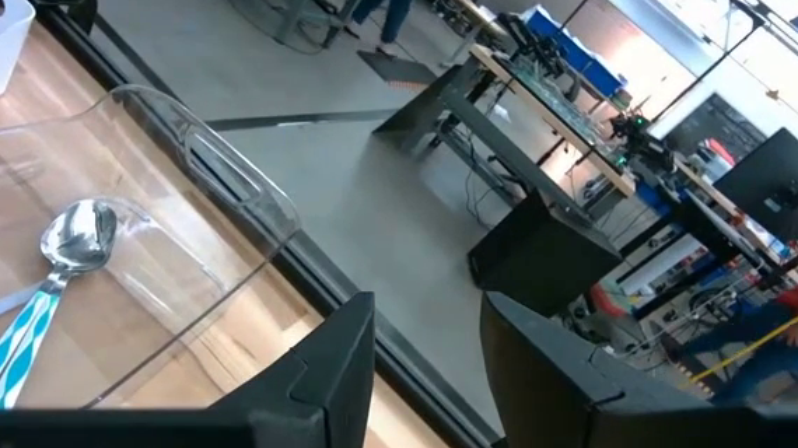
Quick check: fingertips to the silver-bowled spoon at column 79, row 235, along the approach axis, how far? 206 mm
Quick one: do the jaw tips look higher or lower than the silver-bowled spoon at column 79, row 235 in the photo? lower
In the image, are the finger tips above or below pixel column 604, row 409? above
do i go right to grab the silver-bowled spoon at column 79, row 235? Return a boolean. false
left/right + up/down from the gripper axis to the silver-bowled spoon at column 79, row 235 237 mm to the left / 58 mm down
